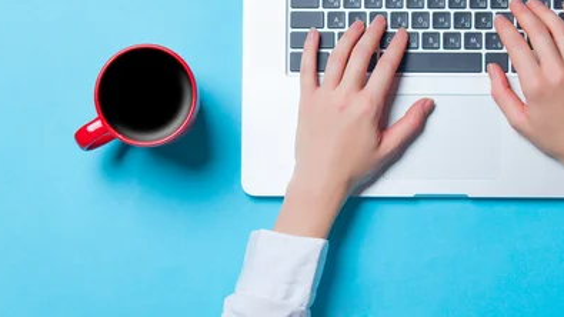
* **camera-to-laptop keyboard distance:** 104cm
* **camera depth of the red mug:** 102cm
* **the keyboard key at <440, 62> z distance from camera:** 103cm
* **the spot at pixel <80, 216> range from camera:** 106cm
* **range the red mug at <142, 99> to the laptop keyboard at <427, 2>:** 27cm
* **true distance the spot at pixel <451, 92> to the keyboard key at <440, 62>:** 3cm
